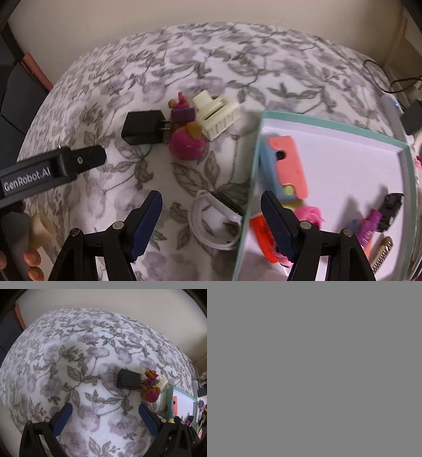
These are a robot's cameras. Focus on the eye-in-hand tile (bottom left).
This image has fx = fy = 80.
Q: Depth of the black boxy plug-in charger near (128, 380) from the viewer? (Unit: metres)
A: 0.167
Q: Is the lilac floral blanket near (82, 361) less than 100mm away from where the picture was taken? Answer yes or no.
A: no
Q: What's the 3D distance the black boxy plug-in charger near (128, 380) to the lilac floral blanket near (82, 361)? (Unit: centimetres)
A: 12.6
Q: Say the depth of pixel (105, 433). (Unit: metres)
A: 0.150
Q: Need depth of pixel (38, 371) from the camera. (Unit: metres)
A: 0.177
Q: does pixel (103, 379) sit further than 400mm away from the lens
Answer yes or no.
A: no
